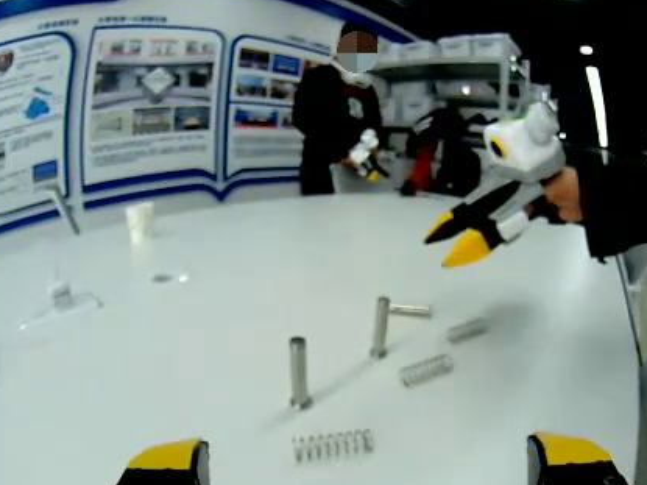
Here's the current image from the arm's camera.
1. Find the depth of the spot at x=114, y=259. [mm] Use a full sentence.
The spot at x=114, y=259 lies at roughly 564 mm from the camera.
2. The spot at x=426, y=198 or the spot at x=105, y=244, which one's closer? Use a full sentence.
Comparing the spot at x=105, y=244 with the spot at x=426, y=198, the nearer to the camera is the spot at x=105, y=244.
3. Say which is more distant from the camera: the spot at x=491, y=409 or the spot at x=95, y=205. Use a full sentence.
Between the spot at x=491, y=409 and the spot at x=95, y=205, the object deeper in the scene is the spot at x=95, y=205.
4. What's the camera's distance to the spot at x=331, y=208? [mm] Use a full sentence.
The spot at x=331, y=208 appears at a camera distance of 1113 mm.
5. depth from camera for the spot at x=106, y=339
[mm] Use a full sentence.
The spot at x=106, y=339 has a depth from the camera of 301 mm.
